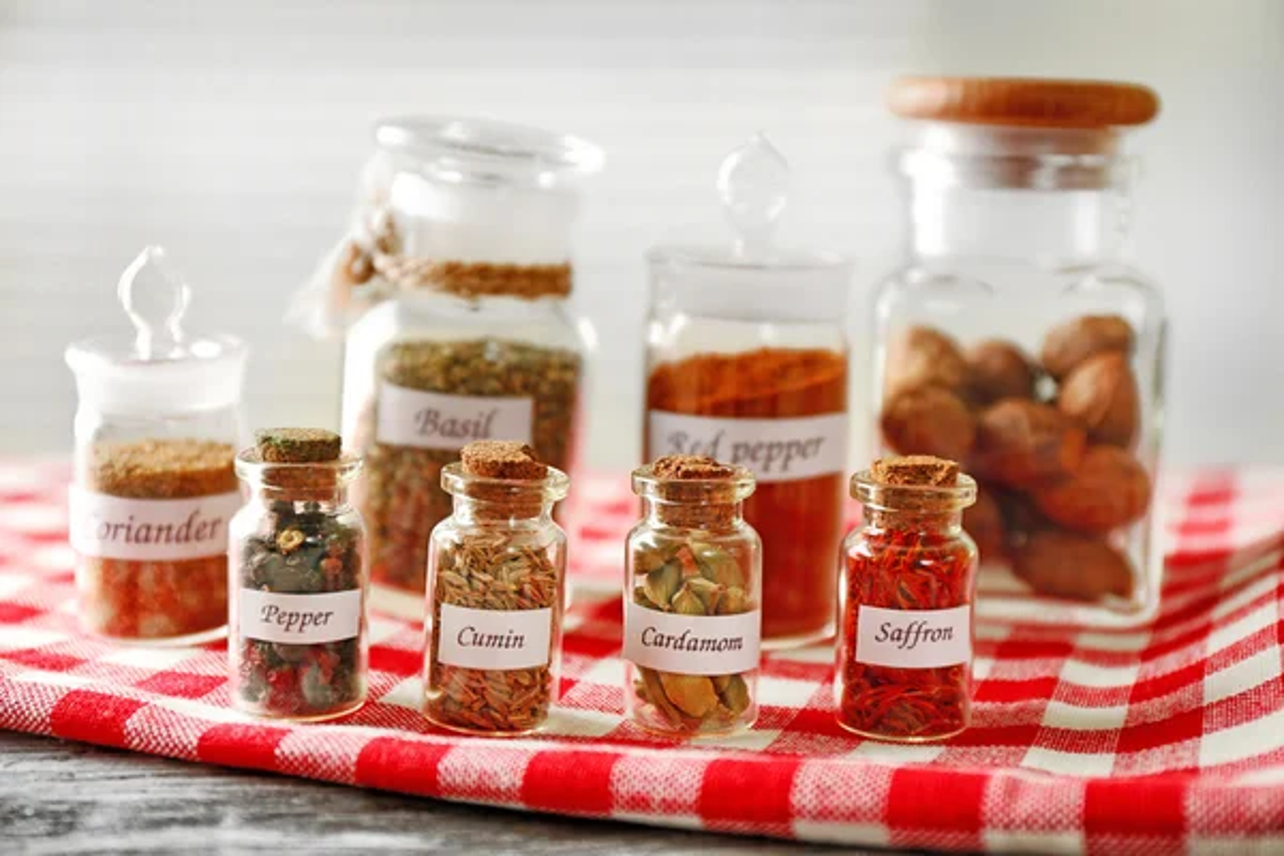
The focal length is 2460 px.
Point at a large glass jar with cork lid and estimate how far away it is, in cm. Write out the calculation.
Position in the image: (1030, 339)
Edges: (996, 82), (1068, 621)
Apparent size = √((1068 − 996)² + (621 − 82)²) = 544 px
True size ≈ 12.9 cm
Depth = focal length × true size ÷ apparent size = 2460 × 12.9 ÷ 544 = 58.3 cm
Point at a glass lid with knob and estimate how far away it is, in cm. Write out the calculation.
Position in the image: (750, 251)
Edges: (735, 315), (775, 148)
Apparent size = √((775 − 735)² + (315 − 148)²) = 172 px
True size ≈ 3.9 cm
Depth = focal length × true size ÷ apparent size = 2460 × 3.9 ÷ 172 = 55.8 cm
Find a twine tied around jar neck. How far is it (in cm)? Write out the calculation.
Position in the image: (441, 272)
Edges: (343, 251), (570, 289)
Apparent size = √((570 − 343)² + (289 − 251)²) = 230 px
True size ≈ 5.3 cm
Depth = focal length × true size ÷ apparent size = 2460 × 5.3 ÷ 230 = 56.7 cm
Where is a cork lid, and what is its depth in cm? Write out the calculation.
Position in the image: (1023, 101)
Edges: (889, 97), (1158, 105)
Apparent size = √((1158 − 889)² + (105 − 97)²) = 269 px
True size ≈ 6.1 cm
Depth = focal length × true size ÷ apparent size = 2460 × 6.1 ÷ 269 = 55.8 cm
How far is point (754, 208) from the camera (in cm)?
55.7
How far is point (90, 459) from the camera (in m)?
0.539
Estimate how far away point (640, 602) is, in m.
0.493
